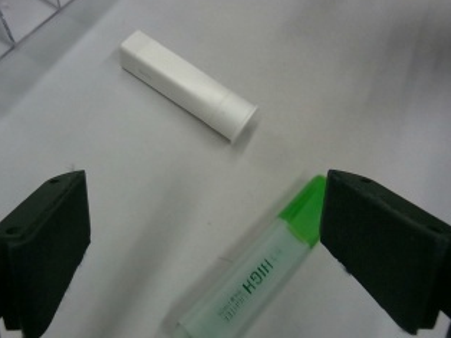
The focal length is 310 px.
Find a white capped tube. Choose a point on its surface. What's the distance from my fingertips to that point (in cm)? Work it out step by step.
Where the fingertips would meet: pixel (207, 186), depth ≈ 11.4 cm
White capped tube: pixel (186, 82), depth ≈ 18.0 cm
Ahead = object depth - fingertip depth = 18.0 - 11.4 = 6.6 cm
Right of the fingertips ≈ -0.7 cm
Down from the fingertips ≈ -5.5 cm
Distance = sqrt(ahead^2 + right^2 + down^2) = sqrt(6.6^2 + (-0.7)^2 + (-5.5)^2) = 8.6 cm
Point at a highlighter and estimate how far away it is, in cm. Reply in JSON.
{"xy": [250, 279], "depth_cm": 15.1}
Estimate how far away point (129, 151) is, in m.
0.182
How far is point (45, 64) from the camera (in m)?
0.196
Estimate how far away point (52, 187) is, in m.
0.085
